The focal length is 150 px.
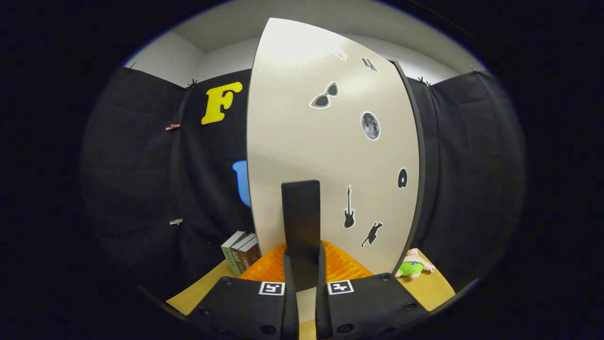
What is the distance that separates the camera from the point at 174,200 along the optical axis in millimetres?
697

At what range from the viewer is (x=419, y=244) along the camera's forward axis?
898 mm

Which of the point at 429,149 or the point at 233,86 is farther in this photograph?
the point at 429,149

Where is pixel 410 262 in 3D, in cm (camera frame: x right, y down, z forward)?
(30.7, 29.0, 30.5)

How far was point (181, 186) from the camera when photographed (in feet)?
2.33

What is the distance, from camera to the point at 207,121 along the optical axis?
69.9 cm

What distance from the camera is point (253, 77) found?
108 mm

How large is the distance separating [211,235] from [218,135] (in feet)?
2.21

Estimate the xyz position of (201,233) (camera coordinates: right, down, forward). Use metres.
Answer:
(-0.643, 0.406, 0.734)

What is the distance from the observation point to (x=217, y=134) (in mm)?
717

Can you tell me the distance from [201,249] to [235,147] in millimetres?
790

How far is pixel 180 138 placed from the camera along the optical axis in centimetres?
68.9

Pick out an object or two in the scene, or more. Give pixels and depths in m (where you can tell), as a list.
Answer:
- small plush toy [413, 268]: 0.277 m
- dark strip [422, 165]
- pale cabinet door [326, 156]
- wooden table [437, 288]

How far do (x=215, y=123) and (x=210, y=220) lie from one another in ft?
2.11

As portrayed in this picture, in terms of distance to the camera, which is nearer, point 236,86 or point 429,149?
point 236,86

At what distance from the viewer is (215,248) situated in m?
0.75

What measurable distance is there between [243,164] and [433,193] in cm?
128.1
